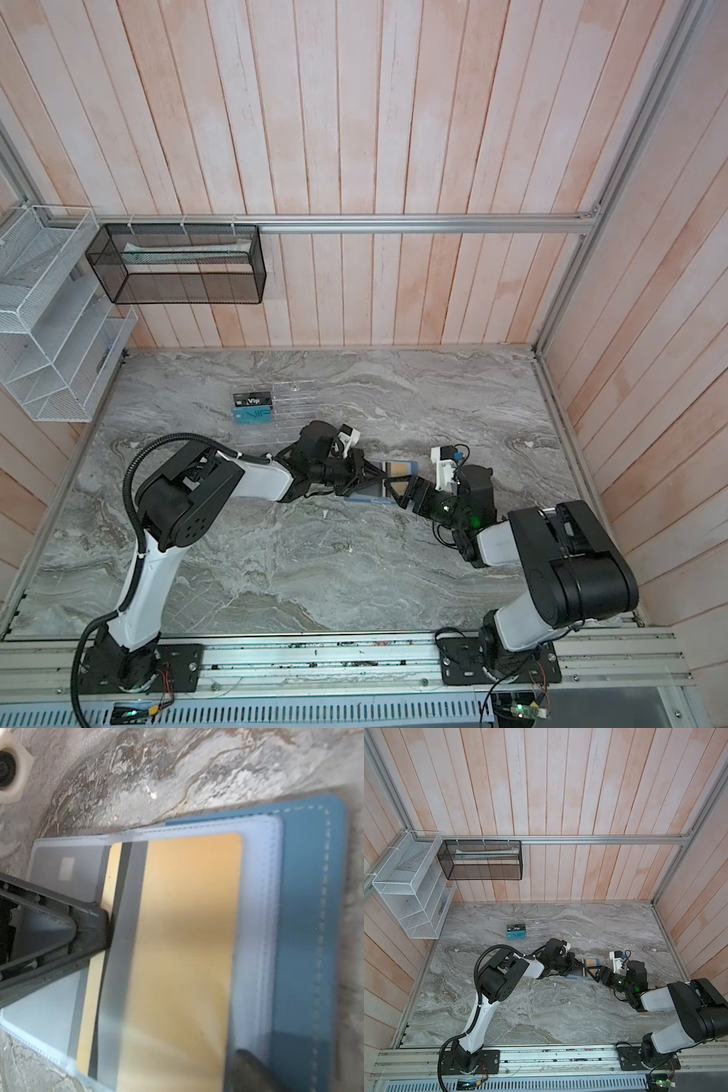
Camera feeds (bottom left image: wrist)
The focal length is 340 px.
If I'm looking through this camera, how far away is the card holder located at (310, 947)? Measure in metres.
Approx. 0.104 metres
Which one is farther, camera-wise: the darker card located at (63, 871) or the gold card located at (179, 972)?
The darker card
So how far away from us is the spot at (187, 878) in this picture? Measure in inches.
Approx. 4.8 inches
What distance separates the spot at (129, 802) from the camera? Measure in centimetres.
Approx. 16.3 centimetres
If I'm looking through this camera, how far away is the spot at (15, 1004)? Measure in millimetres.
Approx. 162 millimetres
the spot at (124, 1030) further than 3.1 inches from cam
Yes
